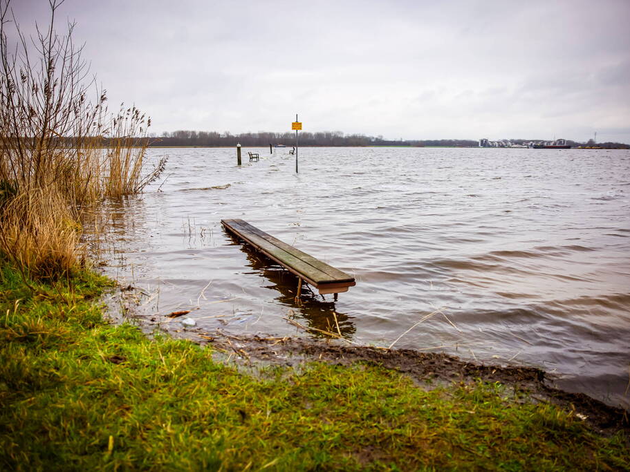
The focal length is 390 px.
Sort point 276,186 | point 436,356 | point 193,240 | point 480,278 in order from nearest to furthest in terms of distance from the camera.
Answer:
point 436,356, point 480,278, point 193,240, point 276,186

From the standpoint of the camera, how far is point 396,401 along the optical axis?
8.31 ft

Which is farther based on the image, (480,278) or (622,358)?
(480,278)

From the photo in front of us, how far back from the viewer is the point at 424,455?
2.06 meters

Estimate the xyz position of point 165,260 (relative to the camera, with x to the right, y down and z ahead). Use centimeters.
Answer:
(-244, 40, 645)

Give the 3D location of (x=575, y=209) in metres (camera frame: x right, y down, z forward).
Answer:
(8.90, -0.90, 12.91)

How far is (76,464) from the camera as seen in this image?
1.93 meters

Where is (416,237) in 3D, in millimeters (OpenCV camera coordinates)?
(2289, 31, 8638)

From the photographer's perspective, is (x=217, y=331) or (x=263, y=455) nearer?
(x=263, y=455)

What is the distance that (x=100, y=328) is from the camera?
136 inches

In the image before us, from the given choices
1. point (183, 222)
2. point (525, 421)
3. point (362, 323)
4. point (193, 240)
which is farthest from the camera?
point (183, 222)

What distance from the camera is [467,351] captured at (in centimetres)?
358

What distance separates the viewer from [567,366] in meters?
3.36

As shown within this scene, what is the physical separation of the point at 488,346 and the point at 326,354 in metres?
1.63

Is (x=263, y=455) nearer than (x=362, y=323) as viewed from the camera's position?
Yes

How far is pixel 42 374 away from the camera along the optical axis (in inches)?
102

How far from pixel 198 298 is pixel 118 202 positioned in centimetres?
974

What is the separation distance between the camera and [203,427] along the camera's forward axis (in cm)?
221

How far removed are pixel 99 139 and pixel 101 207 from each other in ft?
6.21

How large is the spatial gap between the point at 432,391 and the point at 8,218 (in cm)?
530

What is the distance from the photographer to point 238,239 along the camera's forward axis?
318 inches

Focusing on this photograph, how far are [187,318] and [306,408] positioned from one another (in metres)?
2.05

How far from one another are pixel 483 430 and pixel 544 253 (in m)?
6.12
